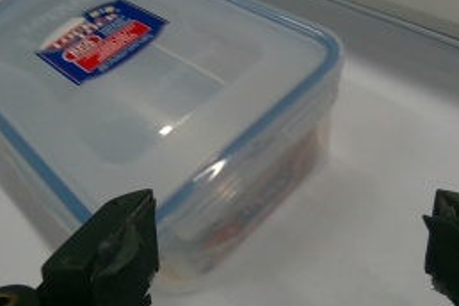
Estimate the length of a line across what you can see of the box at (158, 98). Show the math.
True size ~ 13.1 cm
Edge pixels: (31, 190), (281, 11)
Size in pixels = sqrt((281 - 31)**2 + (190 - 11)**2) = 307 px
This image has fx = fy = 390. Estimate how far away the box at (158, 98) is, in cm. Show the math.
Depth = focal length * true size / size in pixels = 390 * 13.1 / 307 = 16.6 cm
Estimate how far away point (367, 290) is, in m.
0.168
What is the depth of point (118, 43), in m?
0.179
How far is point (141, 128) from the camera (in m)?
0.152
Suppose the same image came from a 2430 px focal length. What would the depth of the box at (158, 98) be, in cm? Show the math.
Depth = focal length * true size / size in pixels = 2430 * 13.1 / 307 = 103.7 cm
